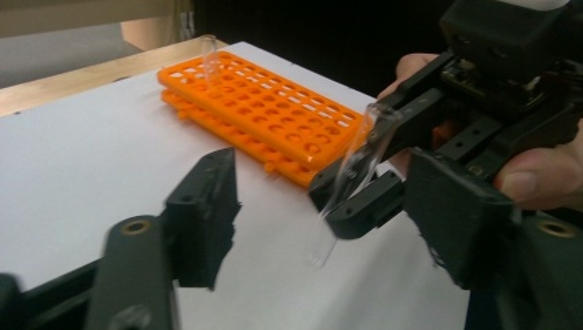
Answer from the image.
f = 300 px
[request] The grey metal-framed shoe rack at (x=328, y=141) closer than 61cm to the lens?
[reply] I'd need a view that shows the grey metal-framed shoe rack, and this one doesn't.
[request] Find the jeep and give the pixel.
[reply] I can't spot any jeep.
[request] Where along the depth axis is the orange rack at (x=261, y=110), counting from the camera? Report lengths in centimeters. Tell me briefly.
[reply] Roughly 33.7cm from the viewpoint.
